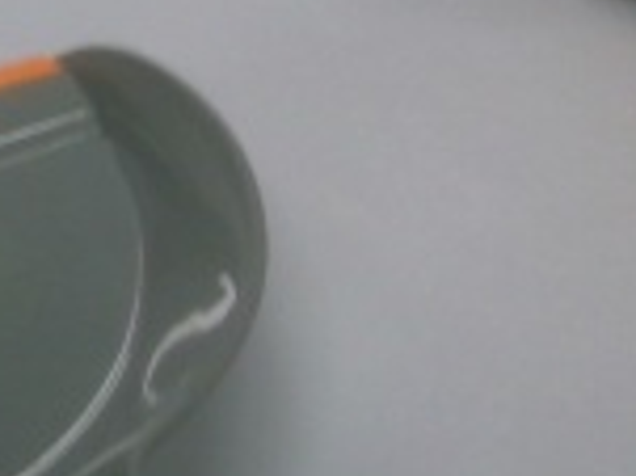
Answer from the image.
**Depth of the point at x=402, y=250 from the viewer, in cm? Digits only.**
22.6

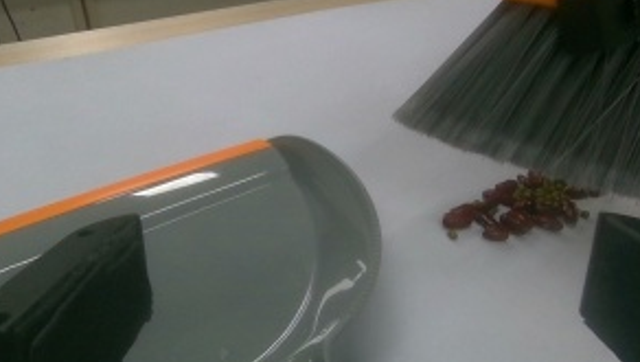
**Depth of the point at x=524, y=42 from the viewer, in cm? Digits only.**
17.4

